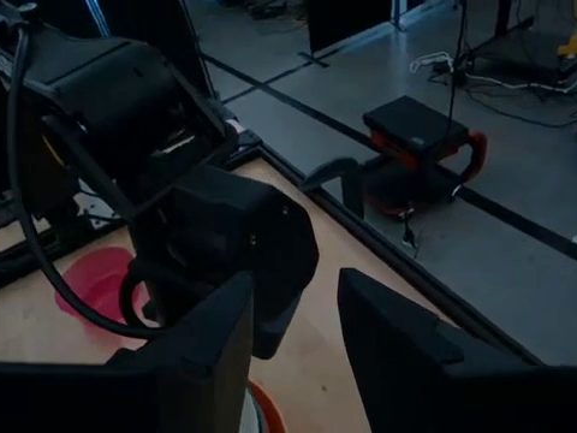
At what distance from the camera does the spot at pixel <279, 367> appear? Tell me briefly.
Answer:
Roughly 44.1 cm.
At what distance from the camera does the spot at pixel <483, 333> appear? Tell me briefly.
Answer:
Roughly 42.2 cm.
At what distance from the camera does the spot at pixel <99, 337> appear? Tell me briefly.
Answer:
Roughly 50.5 cm.
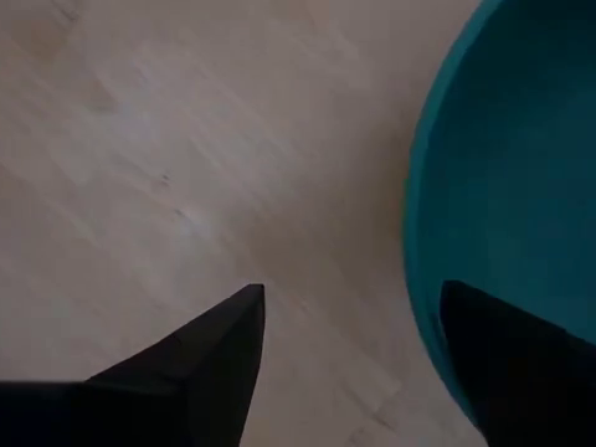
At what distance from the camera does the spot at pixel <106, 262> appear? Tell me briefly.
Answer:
Roughly 17.3 cm.
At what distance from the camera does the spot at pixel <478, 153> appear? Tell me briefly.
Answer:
Roughly 13.8 cm.
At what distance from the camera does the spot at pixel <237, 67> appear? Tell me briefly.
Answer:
Roughly 16.0 cm.
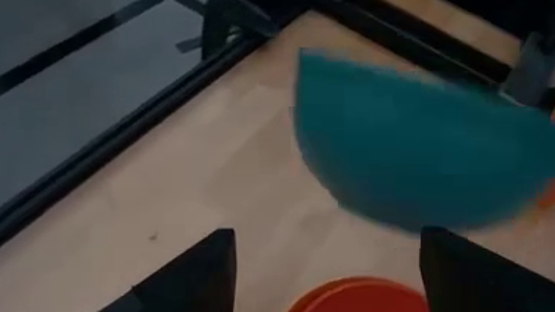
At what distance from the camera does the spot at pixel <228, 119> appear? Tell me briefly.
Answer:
Roughly 53.5 cm.
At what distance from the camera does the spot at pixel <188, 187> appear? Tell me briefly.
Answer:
Roughly 46.9 cm.
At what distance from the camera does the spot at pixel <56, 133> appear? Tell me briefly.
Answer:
Roughly 145.1 cm.
